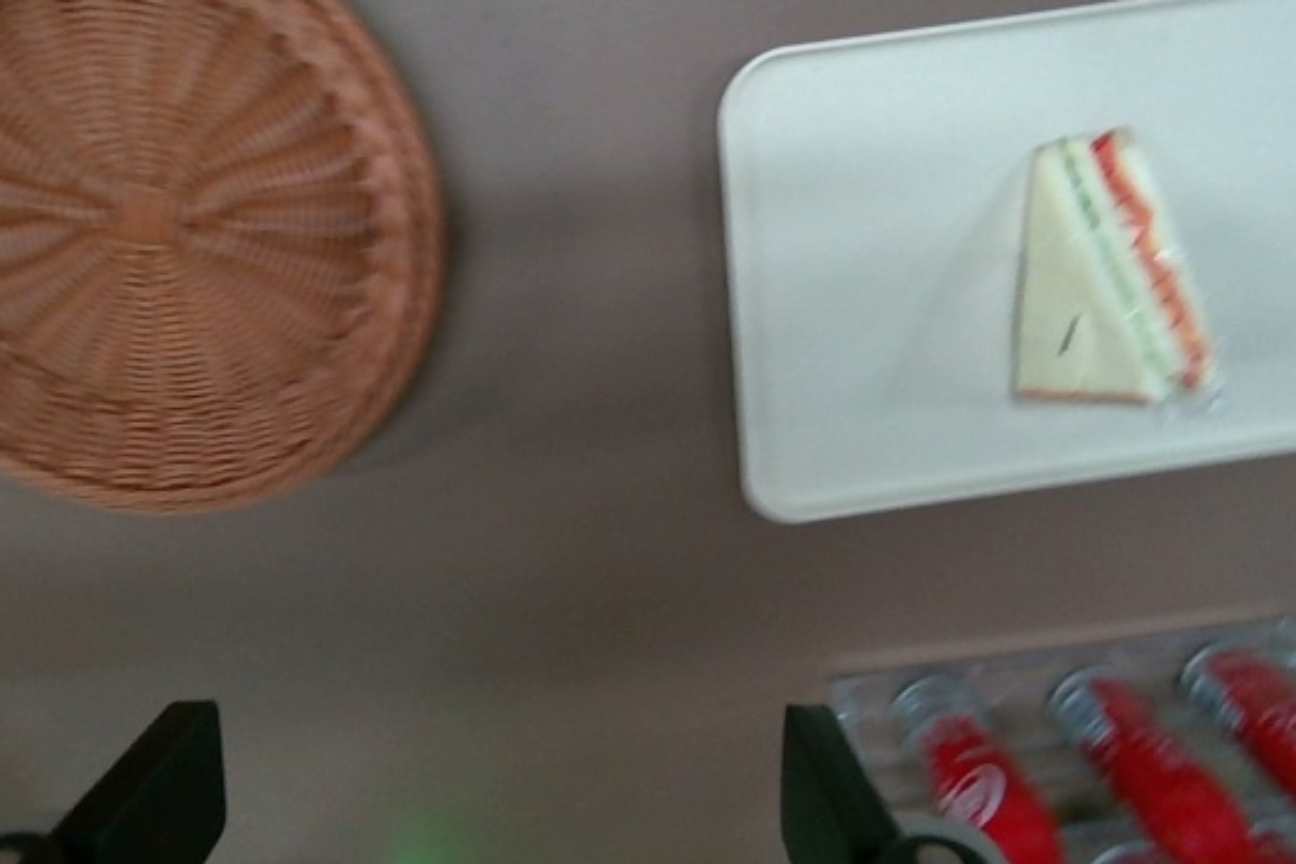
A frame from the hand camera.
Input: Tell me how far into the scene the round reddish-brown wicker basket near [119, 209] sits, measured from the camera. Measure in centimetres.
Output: Seen from the camera, the round reddish-brown wicker basket near [119, 209] lies at a depth of 47.1 centimetres.
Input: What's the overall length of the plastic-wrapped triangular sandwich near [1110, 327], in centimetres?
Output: Measured along its longest side, the plastic-wrapped triangular sandwich near [1110, 327] is about 14.0 centimetres.
